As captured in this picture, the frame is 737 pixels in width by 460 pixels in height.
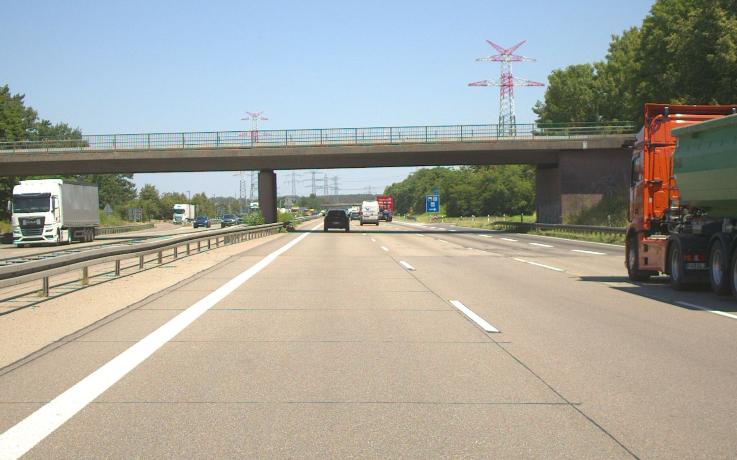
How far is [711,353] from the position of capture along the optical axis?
15052 millimetres

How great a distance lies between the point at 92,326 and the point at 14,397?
6.79 m

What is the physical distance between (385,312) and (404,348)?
17.2 feet

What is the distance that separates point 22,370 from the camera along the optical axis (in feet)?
42.7

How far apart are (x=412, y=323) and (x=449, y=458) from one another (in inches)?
391

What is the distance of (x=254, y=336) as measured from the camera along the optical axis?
16.6m

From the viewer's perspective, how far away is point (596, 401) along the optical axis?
36.7 feet

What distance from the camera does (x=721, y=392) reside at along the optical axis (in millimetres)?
11789

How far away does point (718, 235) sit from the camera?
94.0 ft

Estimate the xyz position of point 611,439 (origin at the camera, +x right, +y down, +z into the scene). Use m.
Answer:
(1.63, 1.40, 9.33)

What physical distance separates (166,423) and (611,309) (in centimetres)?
1266

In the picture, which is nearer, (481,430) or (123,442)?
(123,442)

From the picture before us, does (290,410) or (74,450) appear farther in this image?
(290,410)

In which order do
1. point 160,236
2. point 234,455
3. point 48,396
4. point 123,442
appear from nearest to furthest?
1. point 234,455
2. point 123,442
3. point 48,396
4. point 160,236

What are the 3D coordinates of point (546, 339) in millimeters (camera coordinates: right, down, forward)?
(2116, 1298, 16519)

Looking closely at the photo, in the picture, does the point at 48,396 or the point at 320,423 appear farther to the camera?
the point at 48,396

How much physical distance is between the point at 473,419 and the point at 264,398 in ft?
6.19

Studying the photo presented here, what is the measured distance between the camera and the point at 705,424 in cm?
1009

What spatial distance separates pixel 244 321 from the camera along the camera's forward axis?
18807mm

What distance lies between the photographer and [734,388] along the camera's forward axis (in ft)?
39.6

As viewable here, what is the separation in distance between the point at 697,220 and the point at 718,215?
5.43 feet

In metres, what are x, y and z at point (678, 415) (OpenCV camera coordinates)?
(2.33, 1.39, 10.44)

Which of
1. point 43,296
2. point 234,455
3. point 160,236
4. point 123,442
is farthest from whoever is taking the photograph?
point 160,236
